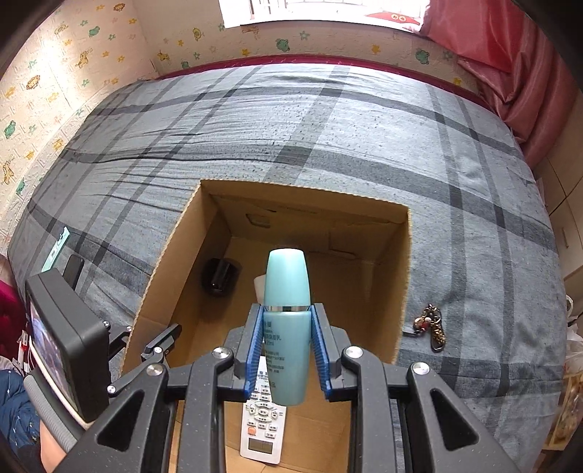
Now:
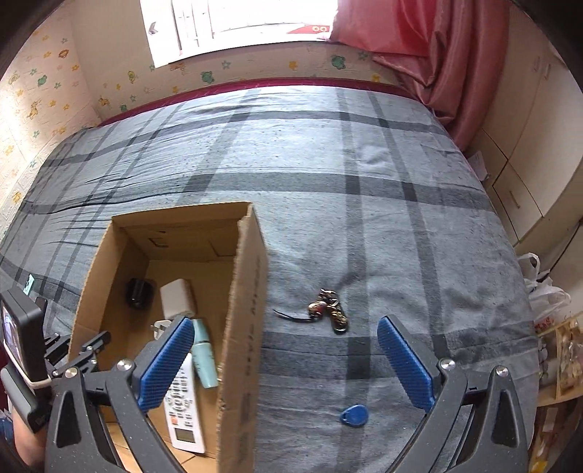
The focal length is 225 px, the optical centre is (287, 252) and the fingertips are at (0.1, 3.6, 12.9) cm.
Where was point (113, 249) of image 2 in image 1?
[199, 221]
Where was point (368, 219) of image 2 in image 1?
[468, 237]
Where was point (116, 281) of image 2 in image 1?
[196, 261]
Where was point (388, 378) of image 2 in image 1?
[465, 399]
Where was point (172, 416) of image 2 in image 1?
[250, 426]
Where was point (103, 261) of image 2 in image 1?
[185, 236]
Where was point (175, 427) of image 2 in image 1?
[250, 437]
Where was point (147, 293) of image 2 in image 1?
[230, 277]
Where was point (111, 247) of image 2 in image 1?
[197, 219]
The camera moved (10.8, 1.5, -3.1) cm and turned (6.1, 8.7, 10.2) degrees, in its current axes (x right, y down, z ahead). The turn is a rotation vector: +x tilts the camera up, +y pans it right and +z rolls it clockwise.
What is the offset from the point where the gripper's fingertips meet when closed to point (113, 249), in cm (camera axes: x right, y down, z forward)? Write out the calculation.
Same point in image 1: (199, 221)
Lens distortion: too large to triangulate
Depth ≈ 24.0 cm
Right of the camera ≈ -23.9 cm
Down from the camera ≈ -0.5 cm
From the fingertips = (right, down, depth) - fingertips = (-23.9, -0.5, 24.0) - (0.1, 3.6, 12.9) = (-24.0, -4.1, 11.1) cm
Between the fingers? no
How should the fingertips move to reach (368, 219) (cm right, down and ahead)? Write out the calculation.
Same point in image 1: (468, 237)
Lens distortion: too large to triangulate
Depth ≈ 34.7 cm
Right of the camera ≈ 13.1 cm
Down from the camera ≈ -5.4 cm
From the fingertips = (right, down, depth) - fingertips = (13.1, -5.4, 34.7) - (0.1, 3.6, 12.9) = (13.0, -9.0, 21.8) cm
Between the fingers? no
